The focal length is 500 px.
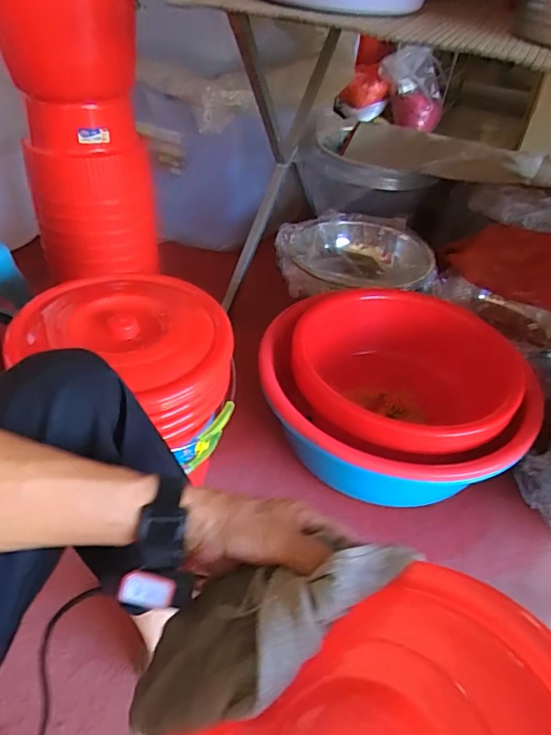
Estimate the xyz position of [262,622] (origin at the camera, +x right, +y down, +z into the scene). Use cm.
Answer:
(-0.9, 17.5, 34.6)

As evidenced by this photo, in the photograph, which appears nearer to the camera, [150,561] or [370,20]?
[150,561]

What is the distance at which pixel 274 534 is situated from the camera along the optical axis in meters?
0.380

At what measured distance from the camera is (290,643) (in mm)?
341

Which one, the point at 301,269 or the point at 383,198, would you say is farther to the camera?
the point at 383,198

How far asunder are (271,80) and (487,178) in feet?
2.330

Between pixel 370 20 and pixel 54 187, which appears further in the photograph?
pixel 54 187

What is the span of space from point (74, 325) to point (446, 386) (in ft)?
2.429

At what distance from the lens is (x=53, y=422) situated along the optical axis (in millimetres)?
438

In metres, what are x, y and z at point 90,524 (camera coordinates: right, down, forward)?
(-0.136, 0.115, 0.369)

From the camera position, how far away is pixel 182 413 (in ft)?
2.226

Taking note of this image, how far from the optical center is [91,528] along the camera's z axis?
14.59 inches

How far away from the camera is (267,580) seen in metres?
0.381

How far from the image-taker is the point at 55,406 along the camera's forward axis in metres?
0.436

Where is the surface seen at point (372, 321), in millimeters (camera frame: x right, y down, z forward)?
(213, -102, 1112)

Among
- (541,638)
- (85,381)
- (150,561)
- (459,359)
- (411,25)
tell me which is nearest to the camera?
(541,638)

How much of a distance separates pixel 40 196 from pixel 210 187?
504mm

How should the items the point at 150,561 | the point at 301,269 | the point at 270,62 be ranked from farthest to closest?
1. the point at 270,62
2. the point at 301,269
3. the point at 150,561

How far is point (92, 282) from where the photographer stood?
80.9cm

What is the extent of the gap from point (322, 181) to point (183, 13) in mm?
576

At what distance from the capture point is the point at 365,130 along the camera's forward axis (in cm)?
173.9

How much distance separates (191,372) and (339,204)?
107.9cm

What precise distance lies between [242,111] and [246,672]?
4.108 feet
